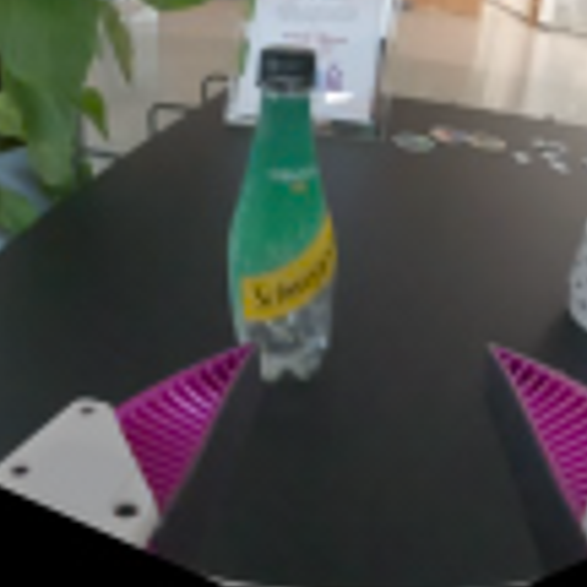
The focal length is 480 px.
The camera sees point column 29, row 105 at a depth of 56.4 cm.
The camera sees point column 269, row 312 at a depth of 27.5 cm.
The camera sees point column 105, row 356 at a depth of 32.5 cm.
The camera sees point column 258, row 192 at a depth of 24.4 cm.
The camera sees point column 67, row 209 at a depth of 48.0 cm.
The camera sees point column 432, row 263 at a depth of 43.3 cm.
